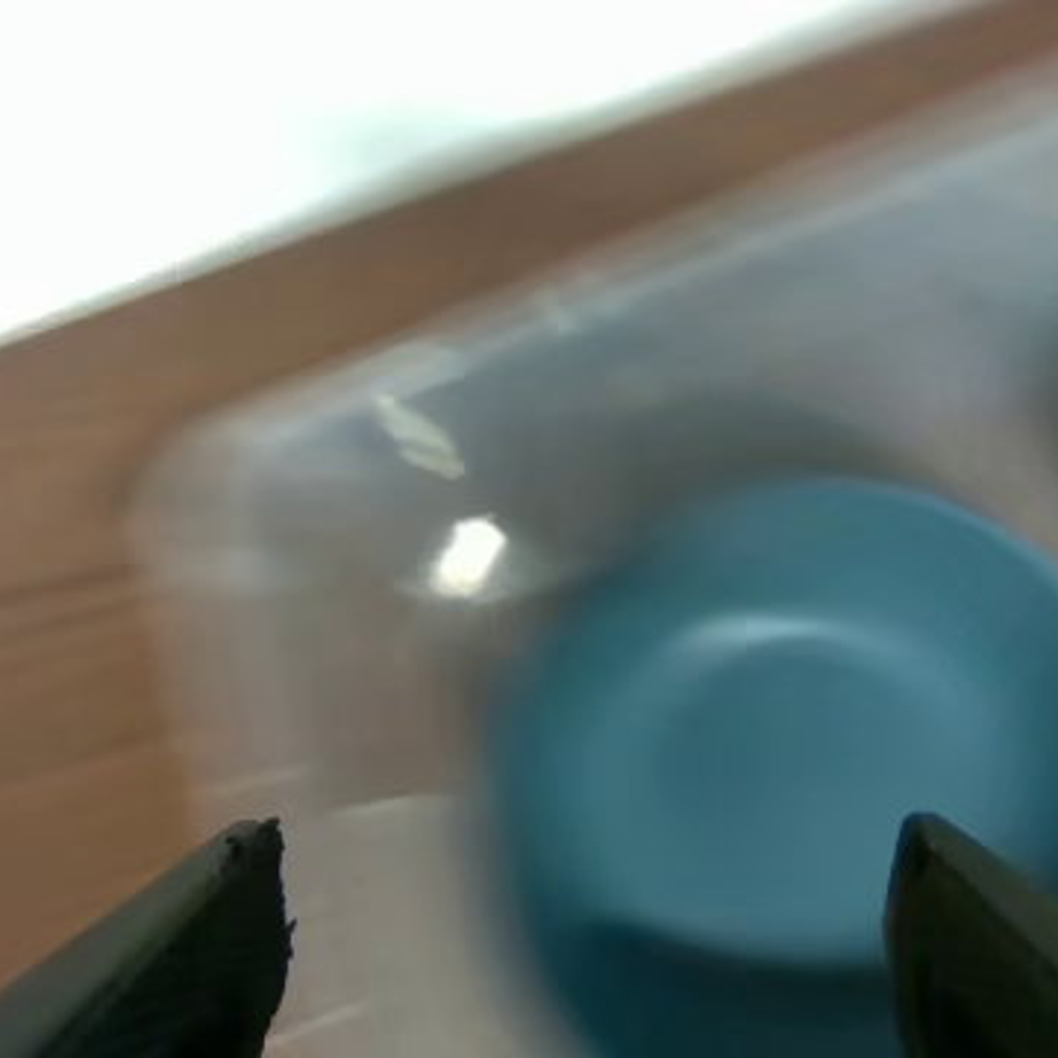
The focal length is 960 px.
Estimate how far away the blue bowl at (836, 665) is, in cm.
32.5
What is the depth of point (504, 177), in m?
0.45
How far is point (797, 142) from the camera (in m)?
0.43
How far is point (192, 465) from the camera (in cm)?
42.1
